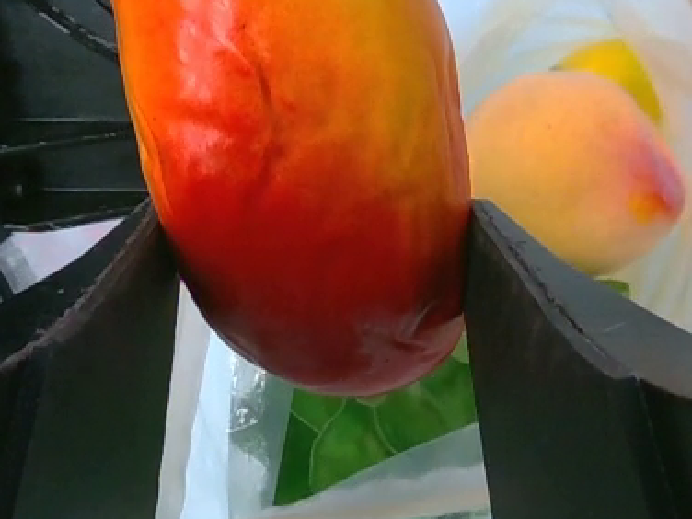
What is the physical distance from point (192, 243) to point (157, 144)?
0.063 feet

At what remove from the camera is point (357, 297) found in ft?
0.44

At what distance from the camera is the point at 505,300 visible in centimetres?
11.6

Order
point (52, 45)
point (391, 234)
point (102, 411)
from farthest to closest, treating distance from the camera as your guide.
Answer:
1. point (52, 45)
2. point (391, 234)
3. point (102, 411)

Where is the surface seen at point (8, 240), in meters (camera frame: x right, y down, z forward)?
(-0.237, -0.015, 0.508)

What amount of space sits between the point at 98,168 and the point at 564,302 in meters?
0.15

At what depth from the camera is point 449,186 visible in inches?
5.33

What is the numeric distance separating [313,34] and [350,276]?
4.3cm

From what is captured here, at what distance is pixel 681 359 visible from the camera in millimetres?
79

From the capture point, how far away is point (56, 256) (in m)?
0.49

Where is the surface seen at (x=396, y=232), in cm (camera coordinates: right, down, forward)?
(0.9, -0.5, 13.1)

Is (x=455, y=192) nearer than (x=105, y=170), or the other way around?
(x=455, y=192)

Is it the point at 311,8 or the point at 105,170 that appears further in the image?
the point at 105,170

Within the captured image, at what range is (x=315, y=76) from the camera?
0.384 ft

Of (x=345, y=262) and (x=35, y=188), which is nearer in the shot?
(x=345, y=262)

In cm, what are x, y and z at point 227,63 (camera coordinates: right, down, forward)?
(-1.9, -3.2, 11.4)

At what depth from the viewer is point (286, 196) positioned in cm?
12.5

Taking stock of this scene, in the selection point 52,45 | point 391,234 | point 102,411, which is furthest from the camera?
point 52,45

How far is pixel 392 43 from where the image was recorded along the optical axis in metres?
0.12

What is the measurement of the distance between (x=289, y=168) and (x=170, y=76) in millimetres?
24

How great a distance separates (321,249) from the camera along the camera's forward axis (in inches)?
5.11
